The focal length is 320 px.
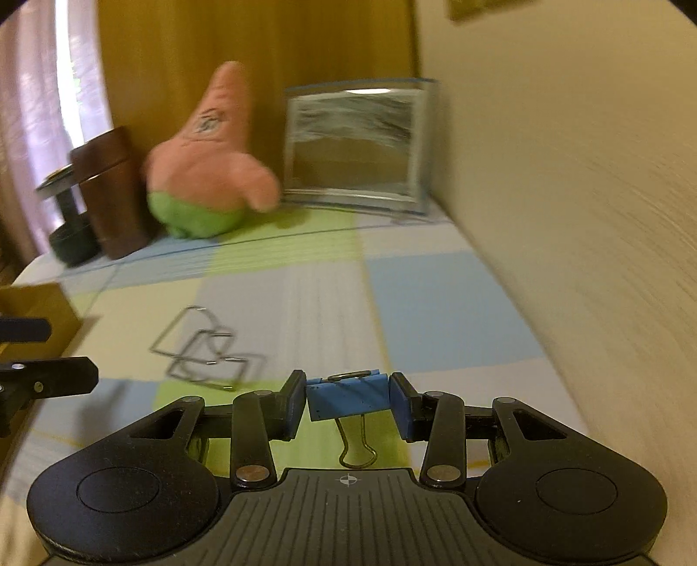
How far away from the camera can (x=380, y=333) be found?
0.24 meters

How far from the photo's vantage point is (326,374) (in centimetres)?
21.7

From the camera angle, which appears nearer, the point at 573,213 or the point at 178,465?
the point at 178,465

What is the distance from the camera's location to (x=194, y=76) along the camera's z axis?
1.191 ft

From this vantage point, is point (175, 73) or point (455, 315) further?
point (175, 73)

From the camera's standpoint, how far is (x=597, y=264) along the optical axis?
0.15m

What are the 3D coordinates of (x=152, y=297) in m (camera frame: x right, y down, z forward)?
(-0.217, -0.004, 0.317)

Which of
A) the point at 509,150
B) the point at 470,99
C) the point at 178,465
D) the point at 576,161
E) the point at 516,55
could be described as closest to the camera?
the point at 178,465

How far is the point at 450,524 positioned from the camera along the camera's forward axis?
0.141 ft

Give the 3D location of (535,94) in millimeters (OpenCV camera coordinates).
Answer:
(133, -146, 168)

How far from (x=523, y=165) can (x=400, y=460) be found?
0.23 m

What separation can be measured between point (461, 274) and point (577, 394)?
155 mm

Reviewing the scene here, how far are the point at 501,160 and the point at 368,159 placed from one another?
0.18 m

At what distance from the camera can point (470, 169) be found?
31.2 cm

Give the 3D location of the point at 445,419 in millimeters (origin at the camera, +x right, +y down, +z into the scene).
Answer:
(26, 31, 79)

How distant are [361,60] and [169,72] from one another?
0.29 metres

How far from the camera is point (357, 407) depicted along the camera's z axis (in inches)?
4.95

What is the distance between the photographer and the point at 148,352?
24.8 cm

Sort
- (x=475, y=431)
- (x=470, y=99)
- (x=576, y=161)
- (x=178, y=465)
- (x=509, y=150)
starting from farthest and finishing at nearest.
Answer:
1. (x=470, y=99)
2. (x=509, y=150)
3. (x=576, y=161)
4. (x=475, y=431)
5. (x=178, y=465)

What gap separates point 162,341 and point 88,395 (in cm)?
9.1

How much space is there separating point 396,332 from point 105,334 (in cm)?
29.4

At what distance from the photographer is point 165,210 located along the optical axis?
37.0 cm

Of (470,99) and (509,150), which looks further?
(470,99)
